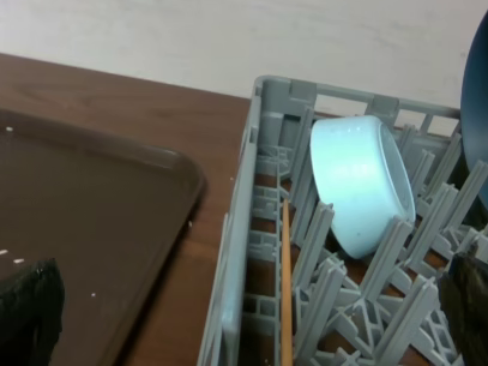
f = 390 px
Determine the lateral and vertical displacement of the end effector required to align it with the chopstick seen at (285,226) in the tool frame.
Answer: Shift 3.4 cm right and 13.2 cm down.
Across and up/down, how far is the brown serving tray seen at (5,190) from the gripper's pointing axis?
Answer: Move 21.8 cm left and 10.8 cm down.
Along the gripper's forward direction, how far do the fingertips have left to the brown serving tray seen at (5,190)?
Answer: 22.8 cm ahead.
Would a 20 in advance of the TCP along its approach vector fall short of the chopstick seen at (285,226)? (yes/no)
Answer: No.
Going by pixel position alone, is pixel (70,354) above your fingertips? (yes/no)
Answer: No.
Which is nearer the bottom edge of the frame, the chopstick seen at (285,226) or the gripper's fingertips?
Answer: The gripper's fingertips are closer to the bottom edge than the chopstick seen at (285,226).
